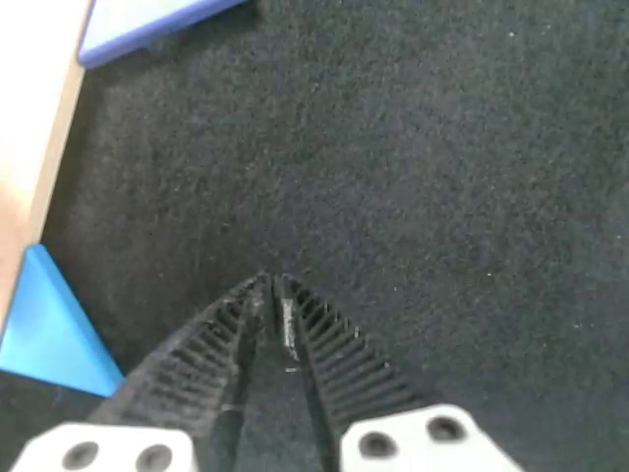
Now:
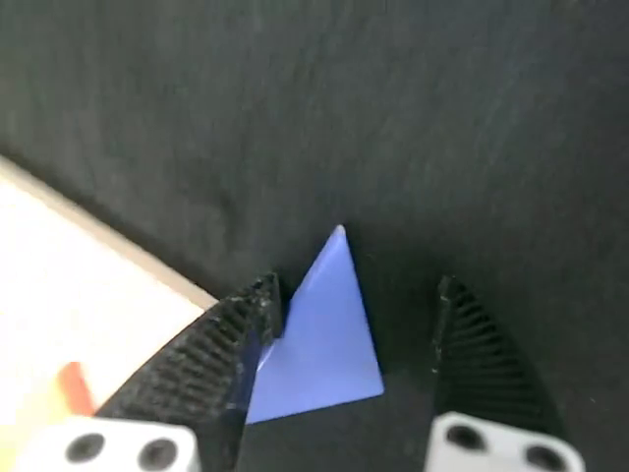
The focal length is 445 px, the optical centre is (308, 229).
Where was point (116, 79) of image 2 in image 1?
out of view
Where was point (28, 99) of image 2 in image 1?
out of view
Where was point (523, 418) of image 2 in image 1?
on the gripper
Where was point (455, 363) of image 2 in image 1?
on the gripper
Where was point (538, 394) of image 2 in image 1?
on the gripper
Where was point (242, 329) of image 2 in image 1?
on the gripper
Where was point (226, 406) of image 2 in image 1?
on the gripper
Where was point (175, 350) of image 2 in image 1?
on the gripper
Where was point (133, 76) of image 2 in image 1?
out of view
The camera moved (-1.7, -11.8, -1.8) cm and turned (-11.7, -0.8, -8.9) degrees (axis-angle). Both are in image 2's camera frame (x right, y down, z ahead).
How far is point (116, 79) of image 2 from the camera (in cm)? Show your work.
Match in image 1: out of view, so can't triangulate
Estimated depth ≈ 10.6 cm
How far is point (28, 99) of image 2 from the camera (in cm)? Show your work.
Match in image 1: out of view, so can't triangulate
Estimated depth ≈ 10.6 cm
